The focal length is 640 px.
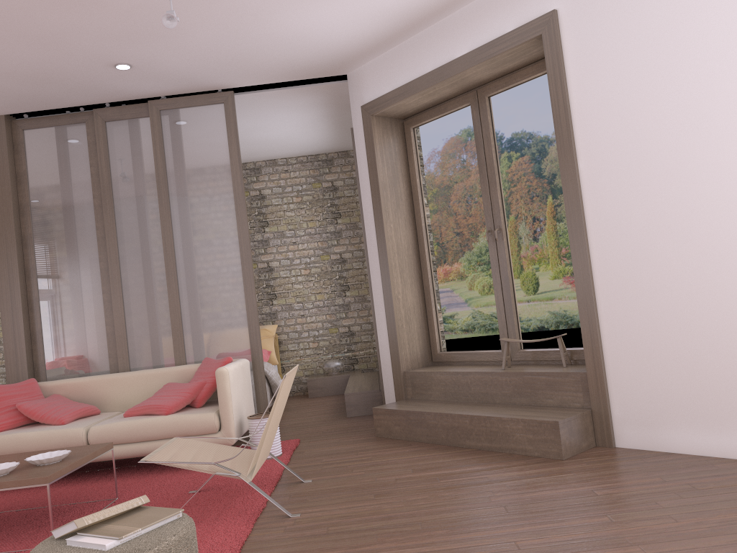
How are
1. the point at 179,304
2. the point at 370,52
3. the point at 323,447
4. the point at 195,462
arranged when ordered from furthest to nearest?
the point at 179,304 → the point at 370,52 → the point at 323,447 → the point at 195,462

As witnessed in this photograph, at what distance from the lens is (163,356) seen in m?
5.89

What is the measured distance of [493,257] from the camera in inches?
204

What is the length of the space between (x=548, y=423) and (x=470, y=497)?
0.85m

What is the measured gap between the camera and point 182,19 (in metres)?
4.50

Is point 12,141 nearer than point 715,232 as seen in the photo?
No

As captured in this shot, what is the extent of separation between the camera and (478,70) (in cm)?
484

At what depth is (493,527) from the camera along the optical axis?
9.67 ft

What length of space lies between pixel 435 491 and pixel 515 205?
2397 mm

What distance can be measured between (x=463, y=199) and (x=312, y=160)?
382 cm

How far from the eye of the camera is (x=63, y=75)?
521cm

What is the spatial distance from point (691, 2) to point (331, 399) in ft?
18.8

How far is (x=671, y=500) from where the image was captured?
303cm

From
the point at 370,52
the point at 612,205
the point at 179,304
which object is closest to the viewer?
the point at 612,205

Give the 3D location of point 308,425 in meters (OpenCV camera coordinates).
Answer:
(-0.58, 1.45, 6.18)

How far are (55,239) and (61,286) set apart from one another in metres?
0.45

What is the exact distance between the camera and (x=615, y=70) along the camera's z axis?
394cm

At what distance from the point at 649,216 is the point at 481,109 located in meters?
1.85

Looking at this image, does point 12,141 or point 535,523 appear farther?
point 12,141

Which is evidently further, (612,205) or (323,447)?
(323,447)

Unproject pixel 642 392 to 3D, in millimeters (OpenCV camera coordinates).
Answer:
(1688, 712, 3934)

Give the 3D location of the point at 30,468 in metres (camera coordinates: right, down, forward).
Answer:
(-1.93, 1.10, 3.64)

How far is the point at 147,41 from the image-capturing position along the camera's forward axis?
15.7 ft
